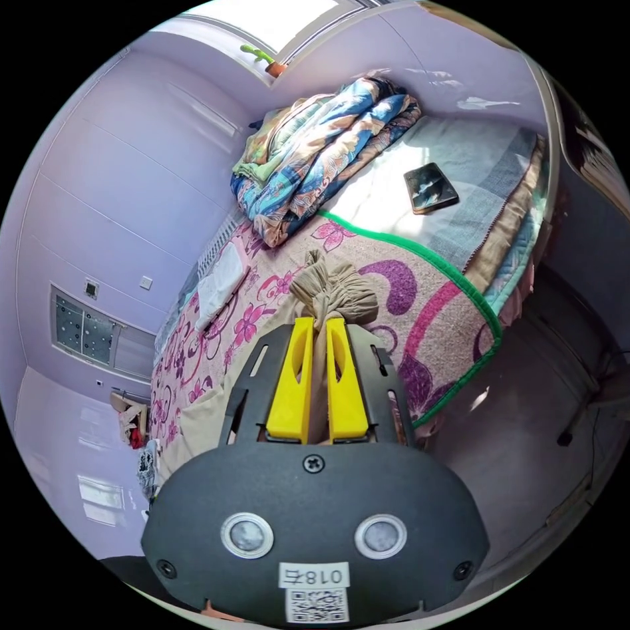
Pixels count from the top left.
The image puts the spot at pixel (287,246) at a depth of 17 in.
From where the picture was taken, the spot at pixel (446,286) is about 7 in away.
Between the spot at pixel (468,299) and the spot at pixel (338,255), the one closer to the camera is the spot at pixel (468,299).
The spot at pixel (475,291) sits 6 in from the camera.
